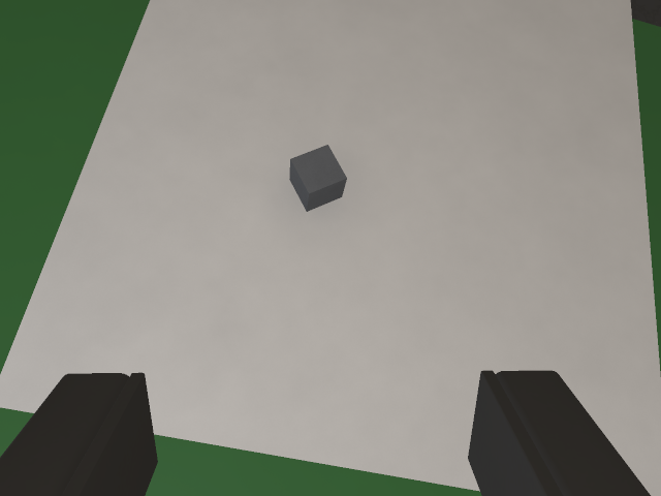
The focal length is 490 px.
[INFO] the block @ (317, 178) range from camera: 343 millimetres
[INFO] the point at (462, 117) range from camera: 411 millimetres
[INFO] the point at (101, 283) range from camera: 332 millimetres
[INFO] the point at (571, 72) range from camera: 440 millimetres
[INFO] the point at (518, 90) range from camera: 427 millimetres
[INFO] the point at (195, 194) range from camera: 362 millimetres
